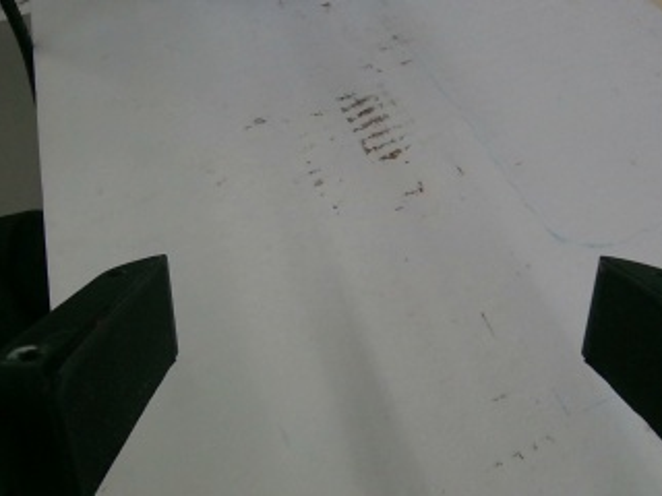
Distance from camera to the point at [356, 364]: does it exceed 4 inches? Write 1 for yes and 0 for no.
1
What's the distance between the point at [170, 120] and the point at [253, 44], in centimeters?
10.0 centimeters
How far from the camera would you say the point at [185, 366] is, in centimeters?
25.2 centimeters
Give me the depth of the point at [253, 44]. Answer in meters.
0.379 meters
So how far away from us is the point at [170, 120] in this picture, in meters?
0.344 meters
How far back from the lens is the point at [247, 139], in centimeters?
32.8 centimeters
